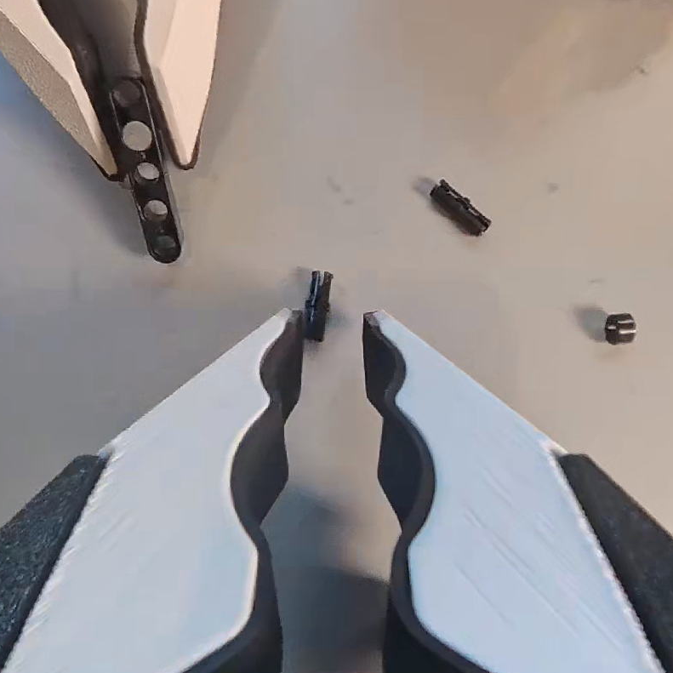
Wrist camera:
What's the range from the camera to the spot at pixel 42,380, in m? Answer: 0.16m
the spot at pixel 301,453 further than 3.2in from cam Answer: Yes
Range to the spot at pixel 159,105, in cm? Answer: 15cm
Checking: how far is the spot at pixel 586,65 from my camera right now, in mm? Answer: 183mm
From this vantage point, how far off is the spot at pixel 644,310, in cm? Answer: 17cm
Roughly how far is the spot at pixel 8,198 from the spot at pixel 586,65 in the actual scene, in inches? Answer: 6in
